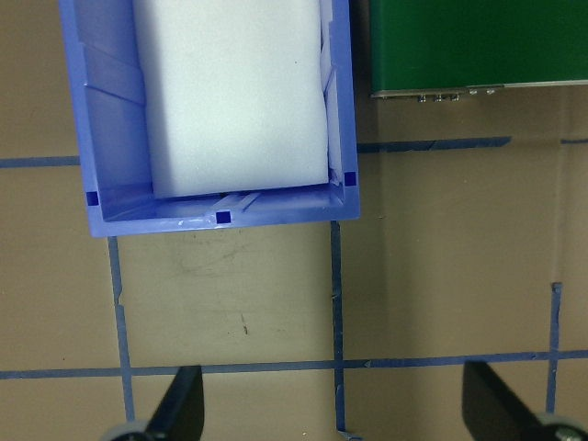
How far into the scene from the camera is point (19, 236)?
0.468m

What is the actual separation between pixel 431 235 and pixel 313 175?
0.485 ft

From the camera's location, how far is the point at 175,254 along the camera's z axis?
1.534ft

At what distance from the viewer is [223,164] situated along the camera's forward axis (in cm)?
41.4

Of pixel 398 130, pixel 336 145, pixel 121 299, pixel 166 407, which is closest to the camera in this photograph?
pixel 166 407

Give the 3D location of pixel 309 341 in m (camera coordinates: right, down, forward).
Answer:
(0.013, 0.136, 0.479)

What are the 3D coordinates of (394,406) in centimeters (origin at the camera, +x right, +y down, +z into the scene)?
(11.2, 21.4, 48.9)

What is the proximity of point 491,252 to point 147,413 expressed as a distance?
43.2cm

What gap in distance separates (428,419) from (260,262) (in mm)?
267

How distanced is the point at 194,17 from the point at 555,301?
476 millimetres

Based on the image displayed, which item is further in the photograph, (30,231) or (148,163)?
(30,231)

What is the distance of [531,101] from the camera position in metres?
0.434

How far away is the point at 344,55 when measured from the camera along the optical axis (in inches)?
11.94

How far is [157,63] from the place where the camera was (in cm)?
40.1

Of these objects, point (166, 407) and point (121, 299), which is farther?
point (121, 299)

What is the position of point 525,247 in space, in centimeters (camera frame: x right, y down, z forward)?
(24.6, 2.9, 45.8)

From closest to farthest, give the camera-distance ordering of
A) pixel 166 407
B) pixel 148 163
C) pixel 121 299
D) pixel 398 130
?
pixel 166 407 < pixel 148 163 < pixel 398 130 < pixel 121 299

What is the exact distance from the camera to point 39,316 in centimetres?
48.2

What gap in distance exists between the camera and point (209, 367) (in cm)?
48.7

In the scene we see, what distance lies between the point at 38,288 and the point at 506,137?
53.5 cm

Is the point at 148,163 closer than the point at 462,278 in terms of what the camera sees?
Yes

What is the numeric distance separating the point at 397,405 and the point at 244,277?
0.753ft

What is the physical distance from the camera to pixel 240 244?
464 millimetres
